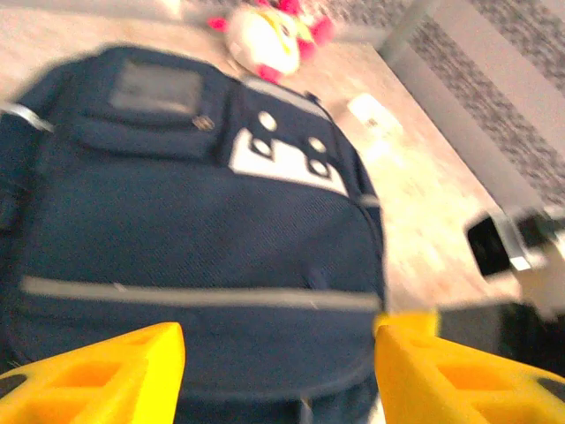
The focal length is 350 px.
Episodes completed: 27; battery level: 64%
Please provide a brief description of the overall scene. A dark navy bag with a pale horizontal stripe lies on a light beige surface, and a white and pinkish-red plush toy rests beyond it. Two yellow gripper fingers extend into view from the bottom corners, and a patterned grey and white area is visible at the upper right. The image is somewhat blurry.
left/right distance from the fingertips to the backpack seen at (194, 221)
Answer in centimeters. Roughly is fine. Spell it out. Left by six centimetres
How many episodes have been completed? A total of 27 episodes have been completed.
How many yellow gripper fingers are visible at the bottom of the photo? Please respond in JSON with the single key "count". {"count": 2}
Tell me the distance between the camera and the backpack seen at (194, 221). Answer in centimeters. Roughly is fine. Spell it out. Twenty-five centimetres
